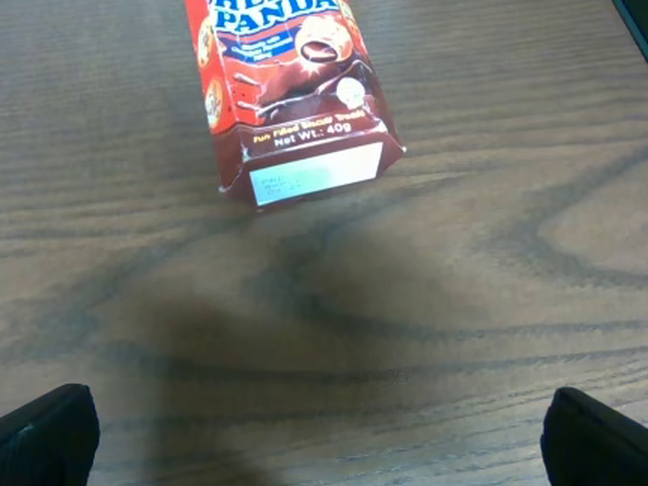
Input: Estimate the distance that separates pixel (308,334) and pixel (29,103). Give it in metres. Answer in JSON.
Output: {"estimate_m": 0.179}
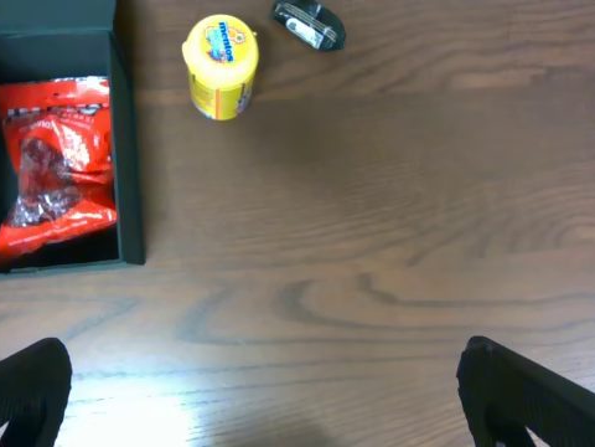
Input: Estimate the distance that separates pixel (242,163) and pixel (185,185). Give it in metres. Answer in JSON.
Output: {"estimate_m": 0.058}
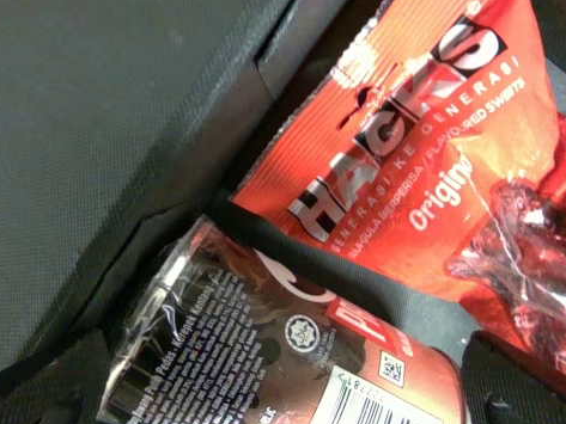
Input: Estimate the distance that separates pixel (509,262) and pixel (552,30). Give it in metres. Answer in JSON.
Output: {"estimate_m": 0.081}
